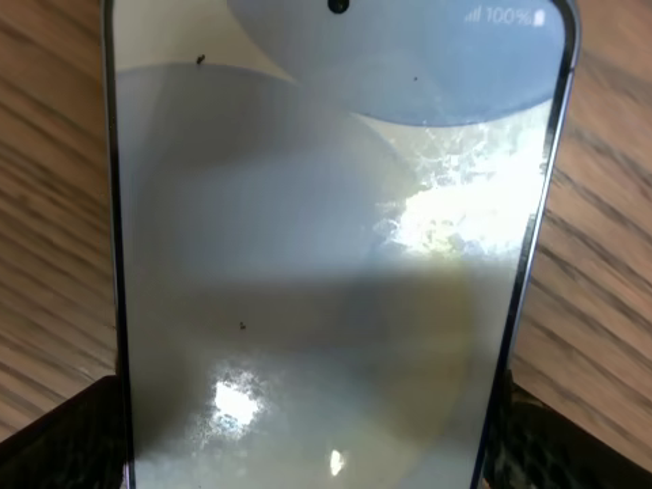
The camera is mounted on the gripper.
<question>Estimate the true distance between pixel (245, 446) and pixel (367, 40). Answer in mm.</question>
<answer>The distance is about 78 millimetres.</answer>
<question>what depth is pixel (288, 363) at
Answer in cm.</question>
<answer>The depth is 8.3 centimetres.</answer>
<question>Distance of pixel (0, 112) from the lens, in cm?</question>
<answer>Roughly 8.2 centimetres from the viewpoint.</answer>
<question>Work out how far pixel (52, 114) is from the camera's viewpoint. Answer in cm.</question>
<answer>Roughly 8.2 centimetres.</answer>
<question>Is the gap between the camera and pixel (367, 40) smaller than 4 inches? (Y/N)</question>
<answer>Y</answer>
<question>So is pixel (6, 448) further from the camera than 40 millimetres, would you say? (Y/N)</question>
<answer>Y</answer>
